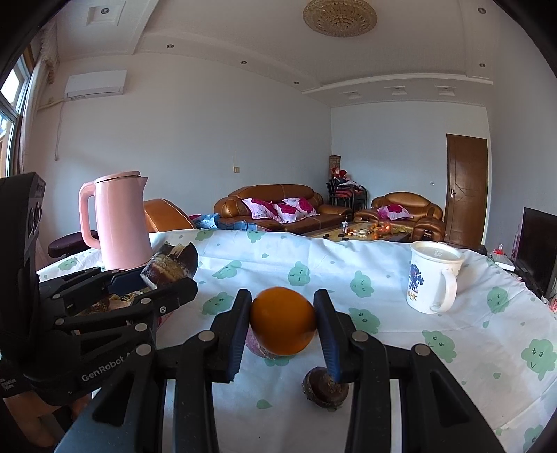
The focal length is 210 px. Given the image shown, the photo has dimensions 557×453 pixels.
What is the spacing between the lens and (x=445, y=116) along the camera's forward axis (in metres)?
2.609

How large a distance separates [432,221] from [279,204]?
2.395m

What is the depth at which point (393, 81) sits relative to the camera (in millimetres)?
2491

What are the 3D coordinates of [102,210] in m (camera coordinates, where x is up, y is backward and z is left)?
(0.066, -0.352, 0.400)

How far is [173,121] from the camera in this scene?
2.146m

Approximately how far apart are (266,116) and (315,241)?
339.4 centimetres

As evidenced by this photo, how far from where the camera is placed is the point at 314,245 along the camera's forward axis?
1.449 ft

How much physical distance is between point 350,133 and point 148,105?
3.924 metres

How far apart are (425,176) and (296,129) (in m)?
2.621

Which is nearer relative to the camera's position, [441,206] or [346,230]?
[346,230]

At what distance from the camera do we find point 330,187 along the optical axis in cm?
423.0

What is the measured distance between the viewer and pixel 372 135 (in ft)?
12.377

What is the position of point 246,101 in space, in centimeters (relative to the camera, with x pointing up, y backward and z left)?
(217.8, -281.9, 53.4)

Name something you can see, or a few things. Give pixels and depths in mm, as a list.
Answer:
- dark wrinkled fruit [326, 387]: 146 mm

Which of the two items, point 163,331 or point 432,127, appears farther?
point 432,127

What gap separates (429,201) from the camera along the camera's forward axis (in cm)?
303.2

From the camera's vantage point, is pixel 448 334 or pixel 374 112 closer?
pixel 448 334

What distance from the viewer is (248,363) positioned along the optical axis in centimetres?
20.2
